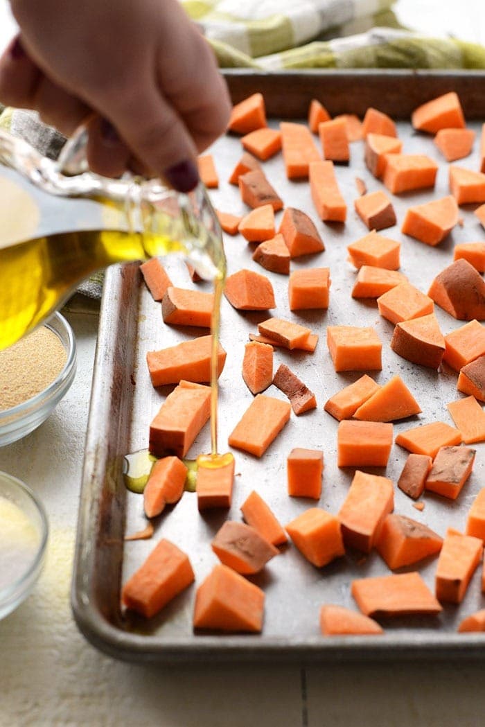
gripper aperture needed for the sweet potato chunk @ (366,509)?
1.8 centimetres

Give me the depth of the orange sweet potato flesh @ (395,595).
52.9 centimetres

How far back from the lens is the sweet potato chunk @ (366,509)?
56.2 centimetres

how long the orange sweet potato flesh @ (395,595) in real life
3.3 centimetres

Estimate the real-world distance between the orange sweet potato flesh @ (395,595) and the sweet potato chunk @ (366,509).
4.4 centimetres

